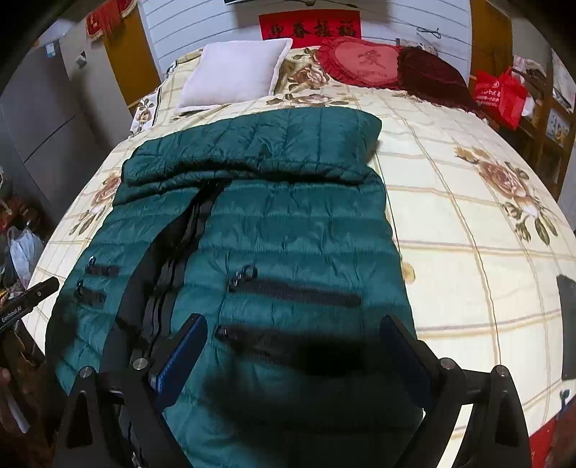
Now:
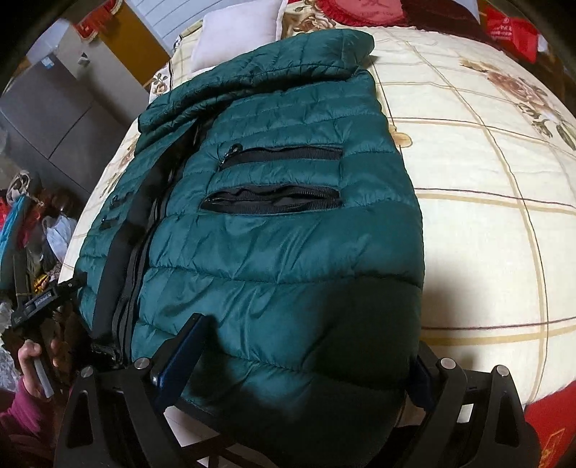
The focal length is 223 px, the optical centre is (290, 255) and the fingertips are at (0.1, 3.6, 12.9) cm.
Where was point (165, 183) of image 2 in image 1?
[160, 278]
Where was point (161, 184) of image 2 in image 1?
[155, 279]
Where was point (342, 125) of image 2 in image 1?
[361, 265]
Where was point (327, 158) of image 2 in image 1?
[348, 306]
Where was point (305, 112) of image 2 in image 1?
[323, 235]
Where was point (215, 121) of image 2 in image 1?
[215, 207]
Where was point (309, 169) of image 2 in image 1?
[334, 322]
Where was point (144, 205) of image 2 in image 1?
[138, 302]
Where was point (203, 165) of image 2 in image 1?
[209, 279]
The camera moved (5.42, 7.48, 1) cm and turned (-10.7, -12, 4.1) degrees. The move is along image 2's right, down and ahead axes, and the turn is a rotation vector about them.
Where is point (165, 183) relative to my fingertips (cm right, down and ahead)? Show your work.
In image 1: (160, 278)
Lens distortion: too large to triangulate
Estimated depth ≈ 21.6 cm
Right of the camera ≈ -14.2 cm
Down from the camera ≈ -8.2 cm
From the fingertips = (right, down, depth) - fingertips = (-14.2, -8.2, 21.6) - (0.1, 3.6, 12.9) = (-14.3, -11.8, 8.7) cm
Would closing now pinch that exact spot? no
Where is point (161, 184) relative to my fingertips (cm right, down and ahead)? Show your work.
In image 1: (155, 279)
Lens distortion: too large to triangulate
Estimated depth ≈ 21.7 cm
Right of the camera ≈ -14.9 cm
Down from the camera ≈ -8.2 cm
From the fingertips = (right, down, depth) - fingertips = (-14.9, -8.2, 21.7) - (0.1, 3.6, 12.9) = (-15.0, -11.8, 8.8) cm
Would closing now pinch that exact spot? no
